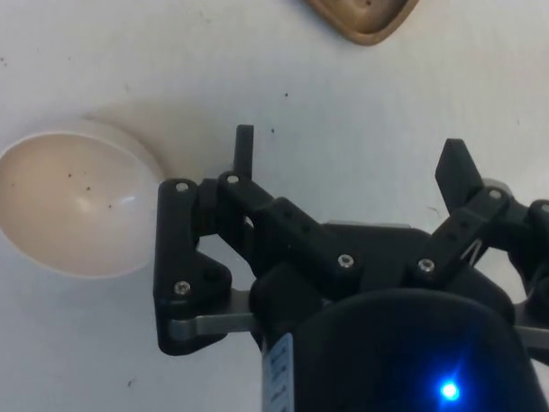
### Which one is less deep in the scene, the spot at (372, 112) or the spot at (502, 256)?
The spot at (372, 112)

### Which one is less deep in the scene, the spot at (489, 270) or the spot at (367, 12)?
The spot at (367, 12)

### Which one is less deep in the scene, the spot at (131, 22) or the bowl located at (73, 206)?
The spot at (131, 22)

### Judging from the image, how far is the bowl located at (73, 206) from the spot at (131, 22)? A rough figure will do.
15 cm

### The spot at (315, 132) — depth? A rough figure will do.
40 cm

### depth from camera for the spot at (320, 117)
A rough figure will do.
39 cm

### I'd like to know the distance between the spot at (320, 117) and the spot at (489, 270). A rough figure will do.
22 cm

